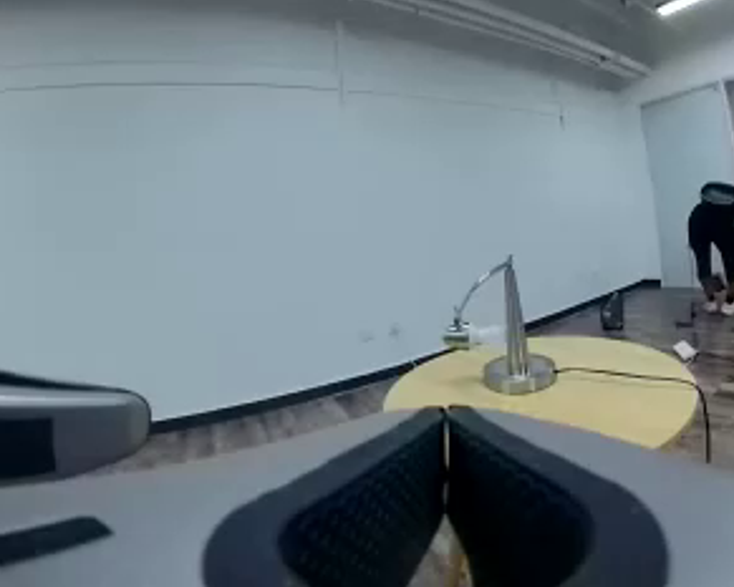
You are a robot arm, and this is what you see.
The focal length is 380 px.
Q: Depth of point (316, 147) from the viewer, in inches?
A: 101.9in
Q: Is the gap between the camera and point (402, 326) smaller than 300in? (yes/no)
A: yes
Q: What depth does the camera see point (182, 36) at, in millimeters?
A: 2185mm
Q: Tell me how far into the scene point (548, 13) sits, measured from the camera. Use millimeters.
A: 2999mm
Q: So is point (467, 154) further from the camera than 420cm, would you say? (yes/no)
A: no
